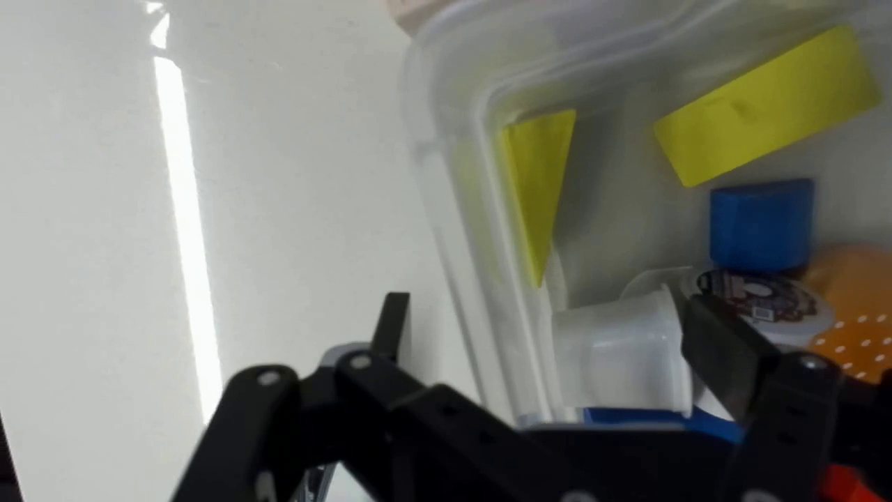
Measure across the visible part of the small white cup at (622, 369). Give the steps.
True span ≈ 4.2 cm
Edges: (612, 302), (629, 408)
Apparent span = √((629 - 612)² + (408 - 302)²) = 107 px
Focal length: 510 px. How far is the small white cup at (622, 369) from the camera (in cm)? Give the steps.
Depth = focal length · true span / apparent span = 510 · 4.2 / 107 = 20.0 cm
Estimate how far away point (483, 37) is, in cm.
19.6
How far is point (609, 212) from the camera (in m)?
0.214
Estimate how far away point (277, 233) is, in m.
0.224
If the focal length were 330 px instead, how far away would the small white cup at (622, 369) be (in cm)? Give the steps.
Depth = focal length · true span / apparent span = 330 · 4.2 / 107 = 13.0 cm
